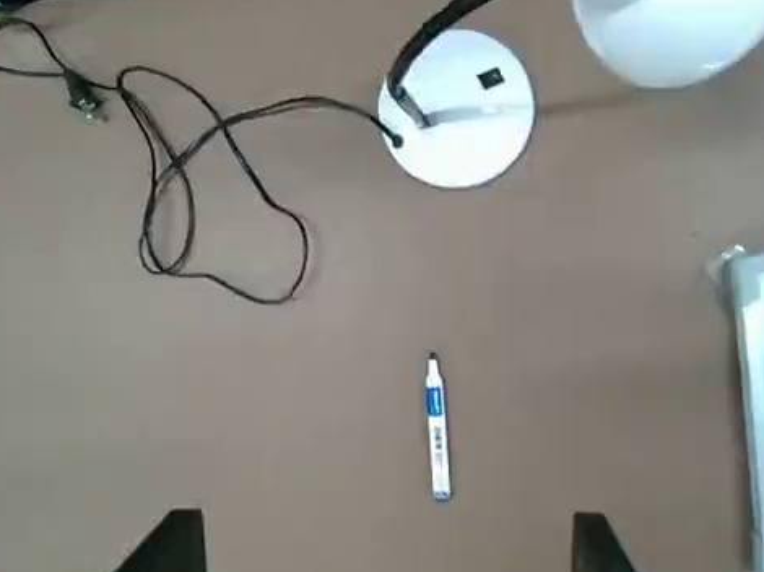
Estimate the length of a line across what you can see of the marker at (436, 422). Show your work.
Actual size ~ 13.7 cm
Edges: (432, 353), (442, 500)
Size in the image = sqrt((442 - 432)**2 + (500 - 353)**2) = 147 px
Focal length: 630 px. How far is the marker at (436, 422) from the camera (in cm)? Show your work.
Distance = focal length * actual size / size in the image = 630 * 13.7 / 147 = 58.7 cm
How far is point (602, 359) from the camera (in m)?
0.575
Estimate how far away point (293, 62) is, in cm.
58.7
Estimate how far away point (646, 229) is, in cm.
56.7
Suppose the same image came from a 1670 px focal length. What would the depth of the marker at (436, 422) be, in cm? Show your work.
Distance = focal length * actual size / size in the image = 1670 * 13.7 / 147 = 155.6 cm
